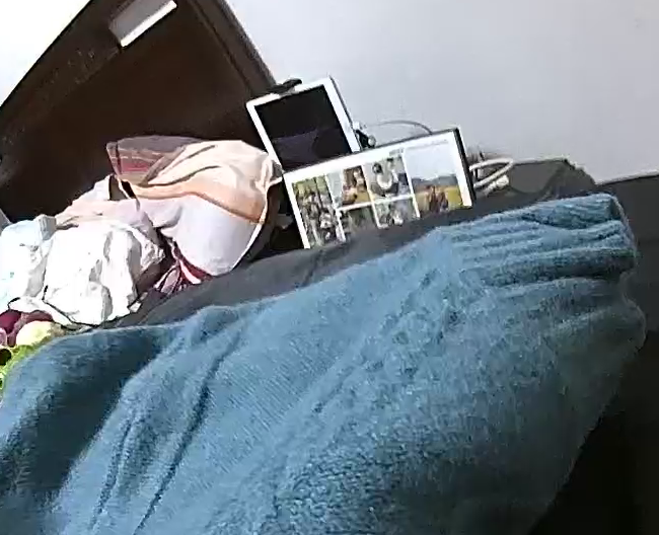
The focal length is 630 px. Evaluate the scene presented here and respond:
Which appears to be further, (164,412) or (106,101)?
(106,101)

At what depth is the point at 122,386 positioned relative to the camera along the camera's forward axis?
0.23 metres

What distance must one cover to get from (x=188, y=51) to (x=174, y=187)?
293mm

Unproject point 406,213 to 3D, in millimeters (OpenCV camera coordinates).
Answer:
(97, -72, 805)

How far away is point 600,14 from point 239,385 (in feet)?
2.54

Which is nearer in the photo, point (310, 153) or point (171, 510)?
point (171, 510)

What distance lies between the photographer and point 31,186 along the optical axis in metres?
2.08

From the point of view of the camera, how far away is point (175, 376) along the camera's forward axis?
0.688 feet

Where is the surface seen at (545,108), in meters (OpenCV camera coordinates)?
(0.316, -0.253, 0.878)

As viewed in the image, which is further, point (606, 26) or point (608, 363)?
point (606, 26)

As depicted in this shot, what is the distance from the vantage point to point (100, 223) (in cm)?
145.2

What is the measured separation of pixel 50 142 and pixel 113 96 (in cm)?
47.2

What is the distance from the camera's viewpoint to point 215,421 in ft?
0.59

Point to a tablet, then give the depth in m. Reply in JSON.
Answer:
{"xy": [303, 131], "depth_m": 0.969}

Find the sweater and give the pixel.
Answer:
(313, 470)

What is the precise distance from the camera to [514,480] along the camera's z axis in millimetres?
109

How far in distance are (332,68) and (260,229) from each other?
0.32 metres

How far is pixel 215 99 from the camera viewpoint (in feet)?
4.11

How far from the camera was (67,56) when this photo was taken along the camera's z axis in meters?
1.47
